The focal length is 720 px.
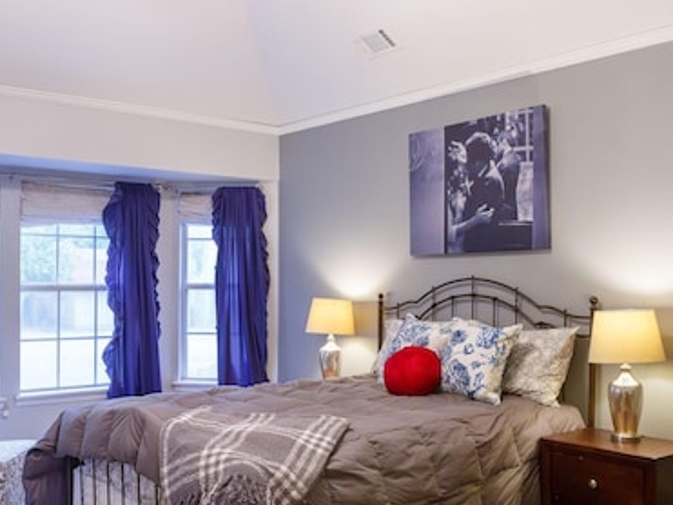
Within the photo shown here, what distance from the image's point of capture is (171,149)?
17.0ft

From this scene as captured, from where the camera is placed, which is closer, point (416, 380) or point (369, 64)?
point (416, 380)

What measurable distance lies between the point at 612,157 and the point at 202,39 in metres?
2.63

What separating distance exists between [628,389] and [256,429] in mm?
1714

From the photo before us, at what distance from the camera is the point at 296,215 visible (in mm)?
5583

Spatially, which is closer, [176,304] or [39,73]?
[39,73]

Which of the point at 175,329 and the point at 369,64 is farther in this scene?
the point at 175,329

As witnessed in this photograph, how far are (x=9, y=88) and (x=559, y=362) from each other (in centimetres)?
360

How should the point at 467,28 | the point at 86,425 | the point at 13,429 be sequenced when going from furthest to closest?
1. the point at 13,429
2. the point at 467,28
3. the point at 86,425

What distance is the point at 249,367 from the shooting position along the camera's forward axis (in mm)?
5515

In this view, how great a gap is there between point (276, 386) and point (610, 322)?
172 centimetres

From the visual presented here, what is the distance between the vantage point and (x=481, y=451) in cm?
303

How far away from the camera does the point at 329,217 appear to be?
530 cm

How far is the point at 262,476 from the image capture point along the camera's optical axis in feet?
7.53

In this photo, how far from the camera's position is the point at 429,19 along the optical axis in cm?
413

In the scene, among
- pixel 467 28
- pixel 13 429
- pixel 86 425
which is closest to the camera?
pixel 86 425

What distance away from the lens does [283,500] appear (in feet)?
7.53

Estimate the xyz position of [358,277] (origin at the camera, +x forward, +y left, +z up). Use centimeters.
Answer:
(510, -15, -17)

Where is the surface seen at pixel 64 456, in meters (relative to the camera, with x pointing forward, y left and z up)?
(3.39, 1.30, -0.98)

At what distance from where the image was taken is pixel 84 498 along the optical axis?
3.39 m

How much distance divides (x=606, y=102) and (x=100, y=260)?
378 cm

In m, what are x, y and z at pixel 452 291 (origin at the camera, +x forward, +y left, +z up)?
(4.46, -0.71, -0.24)

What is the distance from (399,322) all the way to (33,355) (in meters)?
2.76
